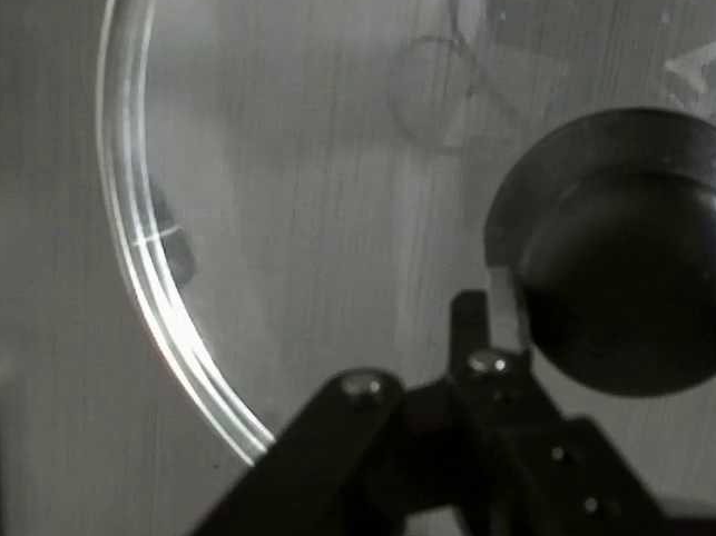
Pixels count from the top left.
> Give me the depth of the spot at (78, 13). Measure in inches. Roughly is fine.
Roughly 13 inches.
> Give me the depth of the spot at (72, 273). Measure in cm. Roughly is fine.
Estimated at 36 centimetres.
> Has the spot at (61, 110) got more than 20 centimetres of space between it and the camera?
yes
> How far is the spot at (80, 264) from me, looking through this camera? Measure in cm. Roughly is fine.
Approximately 36 centimetres.
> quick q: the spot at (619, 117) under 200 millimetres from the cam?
yes
